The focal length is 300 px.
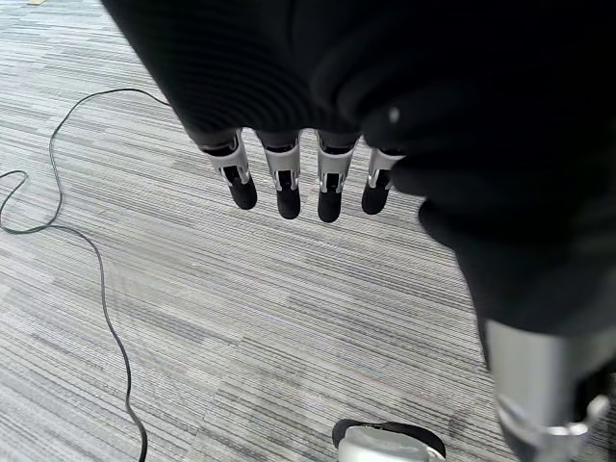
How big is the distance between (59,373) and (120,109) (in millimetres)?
896

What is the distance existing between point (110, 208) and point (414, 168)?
1002 mm

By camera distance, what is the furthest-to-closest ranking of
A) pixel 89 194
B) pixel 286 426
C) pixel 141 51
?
pixel 89 194, pixel 286 426, pixel 141 51

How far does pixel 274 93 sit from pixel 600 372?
0.339 feet

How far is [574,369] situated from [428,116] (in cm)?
7.3

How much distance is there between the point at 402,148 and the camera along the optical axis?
0.063 metres

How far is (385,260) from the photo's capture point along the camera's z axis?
688mm

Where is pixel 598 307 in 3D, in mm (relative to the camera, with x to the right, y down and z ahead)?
(61, 13, 65)

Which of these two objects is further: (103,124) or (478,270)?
(103,124)

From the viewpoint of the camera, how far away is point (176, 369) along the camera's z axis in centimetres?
65.0

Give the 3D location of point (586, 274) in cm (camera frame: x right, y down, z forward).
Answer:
(5.6, 0.5, 6.2)

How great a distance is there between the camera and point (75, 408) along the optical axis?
2.103ft

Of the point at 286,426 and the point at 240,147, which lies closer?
the point at 240,147

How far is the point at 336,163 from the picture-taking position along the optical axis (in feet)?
0.431

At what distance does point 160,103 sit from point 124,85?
0.244m

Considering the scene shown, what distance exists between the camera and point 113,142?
1.014m

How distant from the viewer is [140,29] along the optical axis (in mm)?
56

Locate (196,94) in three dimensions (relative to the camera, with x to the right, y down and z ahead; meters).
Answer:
(-0.026, -0.034, 0.066)

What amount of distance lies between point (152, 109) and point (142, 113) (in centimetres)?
3.9

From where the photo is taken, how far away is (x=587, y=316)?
66 mm

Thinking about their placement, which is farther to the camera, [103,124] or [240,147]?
[103,124]

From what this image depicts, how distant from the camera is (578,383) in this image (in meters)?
0.078

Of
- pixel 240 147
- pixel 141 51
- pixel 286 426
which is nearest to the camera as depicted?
pixel 141 51
